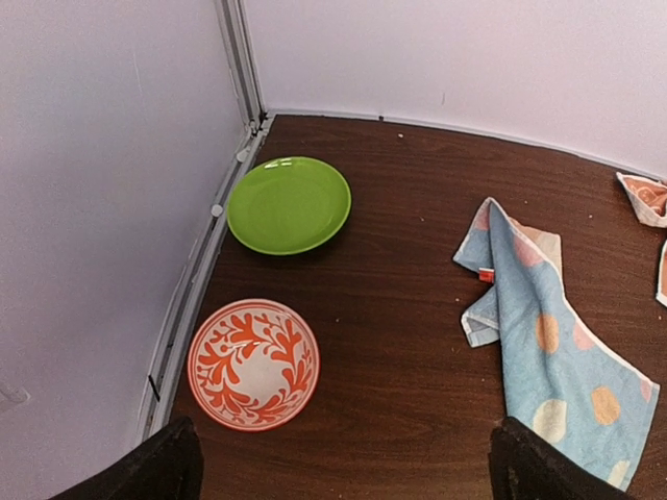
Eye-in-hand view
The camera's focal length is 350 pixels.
To grasp the green plate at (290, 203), the jaws have to slide left.
I need to move sideways to line up with the orange-patterned bowl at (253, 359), and the move is 0.088 m to the left.
For the fingertips to be even with the orange-patterned bowl, the arm must advance 0.188 m.
Depth-wise, along the approach, the green plate lies in front of the fingers by 0.351 m.
The distance separating the towel at (585, 400) from the fingertips is 0.346 m.
